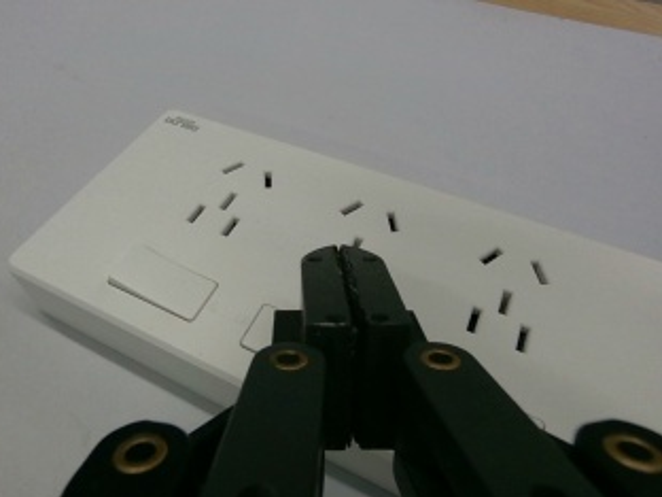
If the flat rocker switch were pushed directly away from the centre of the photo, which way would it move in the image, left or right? left
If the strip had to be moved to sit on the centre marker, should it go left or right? right
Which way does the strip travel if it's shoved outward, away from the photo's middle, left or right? left
